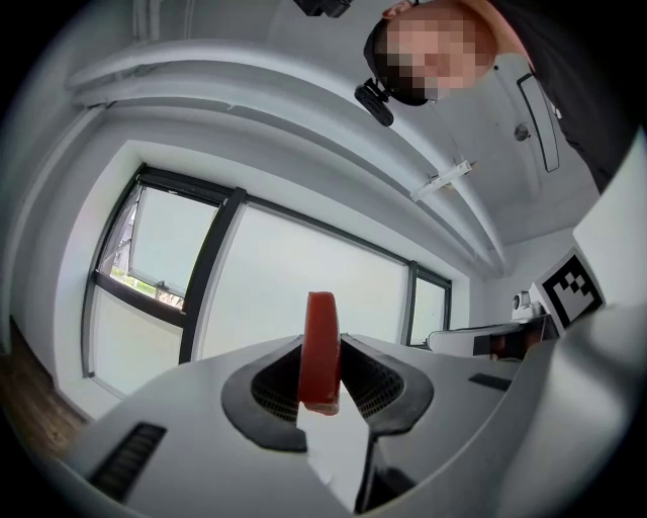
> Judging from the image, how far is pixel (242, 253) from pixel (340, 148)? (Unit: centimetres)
84.8cm
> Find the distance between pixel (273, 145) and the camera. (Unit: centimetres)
71.7cm
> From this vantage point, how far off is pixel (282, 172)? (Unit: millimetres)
716mm
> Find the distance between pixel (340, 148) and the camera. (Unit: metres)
0.732m
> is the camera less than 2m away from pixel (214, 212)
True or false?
true
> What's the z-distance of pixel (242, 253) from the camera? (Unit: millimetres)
881mm
